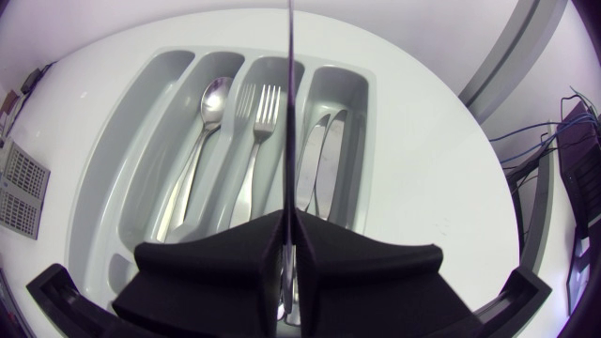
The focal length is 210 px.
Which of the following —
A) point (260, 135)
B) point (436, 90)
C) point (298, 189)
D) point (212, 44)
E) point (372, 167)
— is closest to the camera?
point (372, 167)

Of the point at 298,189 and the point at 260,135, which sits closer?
the point at 298,189

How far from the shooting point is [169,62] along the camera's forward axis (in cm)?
23.4

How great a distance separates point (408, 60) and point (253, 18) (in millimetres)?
309

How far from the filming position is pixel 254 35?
0.325 metres

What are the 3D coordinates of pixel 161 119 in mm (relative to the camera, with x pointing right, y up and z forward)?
(-125, 37, 177)

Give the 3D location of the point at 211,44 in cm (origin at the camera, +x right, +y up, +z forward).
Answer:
(-13.9, 19.8, 31.5)

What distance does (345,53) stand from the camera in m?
0.304

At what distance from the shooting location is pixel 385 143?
230mm

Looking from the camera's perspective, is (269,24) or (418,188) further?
(269,24)

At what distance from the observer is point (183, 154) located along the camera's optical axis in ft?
0.702

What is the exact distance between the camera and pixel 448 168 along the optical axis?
0.216 metres

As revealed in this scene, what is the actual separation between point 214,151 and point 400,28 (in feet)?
1.610

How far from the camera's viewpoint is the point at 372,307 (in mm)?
34

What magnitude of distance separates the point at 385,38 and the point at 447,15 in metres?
0.183

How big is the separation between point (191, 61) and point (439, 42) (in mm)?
557

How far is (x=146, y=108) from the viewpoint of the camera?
0.768 ft

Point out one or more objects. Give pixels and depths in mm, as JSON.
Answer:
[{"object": "fork", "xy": [266, 103], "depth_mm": 230}, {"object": "spoon", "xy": [211, 103], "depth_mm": 222}]
